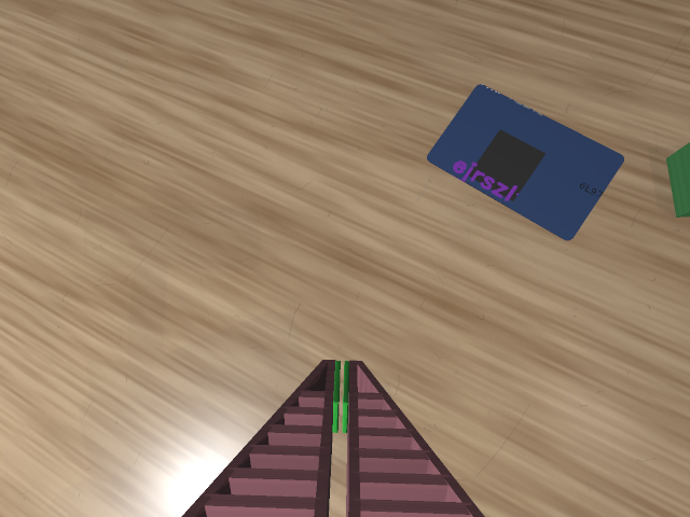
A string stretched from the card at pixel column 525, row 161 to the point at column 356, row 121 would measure 96 millimetres.
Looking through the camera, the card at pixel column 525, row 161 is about 213 millimetres away.
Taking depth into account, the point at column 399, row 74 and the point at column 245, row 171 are 107 millimetres apart.
